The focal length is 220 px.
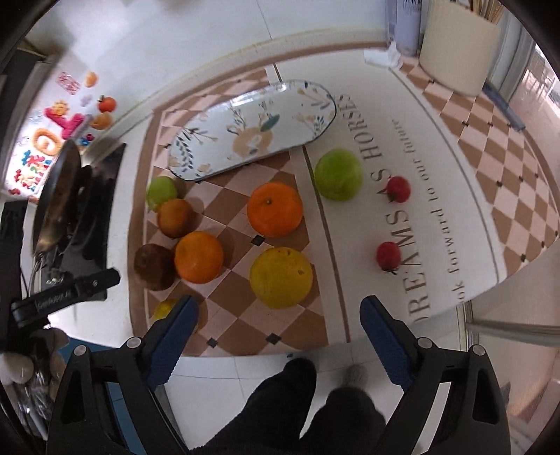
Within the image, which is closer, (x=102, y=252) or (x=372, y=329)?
(x=372, y=329)

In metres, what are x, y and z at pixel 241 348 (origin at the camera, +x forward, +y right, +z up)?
(0.235, -0.044, -0.135)

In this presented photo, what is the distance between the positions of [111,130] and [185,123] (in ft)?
1.014

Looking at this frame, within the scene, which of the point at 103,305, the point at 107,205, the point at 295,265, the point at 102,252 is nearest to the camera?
the point at 295,265

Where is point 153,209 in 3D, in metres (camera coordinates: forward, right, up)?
(0.285, -0.187, 0.042)

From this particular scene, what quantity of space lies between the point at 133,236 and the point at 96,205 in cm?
21.8

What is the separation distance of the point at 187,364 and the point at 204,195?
1181 millimetres

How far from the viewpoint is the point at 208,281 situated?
24.8 centimetres

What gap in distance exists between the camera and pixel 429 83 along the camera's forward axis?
258 millimetres

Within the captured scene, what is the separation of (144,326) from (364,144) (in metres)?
0.433

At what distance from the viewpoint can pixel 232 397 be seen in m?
0.938

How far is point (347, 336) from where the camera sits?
0.211 meters

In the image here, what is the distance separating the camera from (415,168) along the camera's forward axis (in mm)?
235

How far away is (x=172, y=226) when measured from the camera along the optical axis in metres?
0.256

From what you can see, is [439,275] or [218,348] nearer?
[439,275]

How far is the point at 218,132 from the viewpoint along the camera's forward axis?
325 mm

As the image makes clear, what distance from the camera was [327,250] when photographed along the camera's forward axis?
0.789ft
